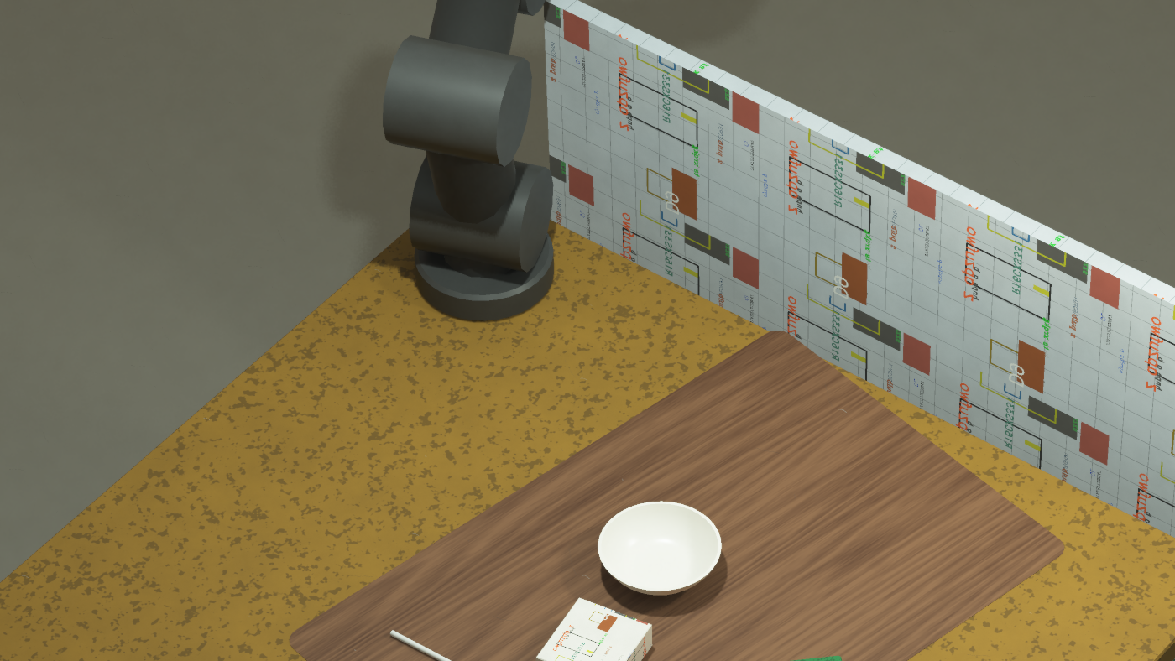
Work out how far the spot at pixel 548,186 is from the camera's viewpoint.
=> 16.1 ft
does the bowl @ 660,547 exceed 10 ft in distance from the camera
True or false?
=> true
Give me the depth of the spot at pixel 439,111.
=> 15.4 ft
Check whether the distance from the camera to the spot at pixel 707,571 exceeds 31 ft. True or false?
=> false
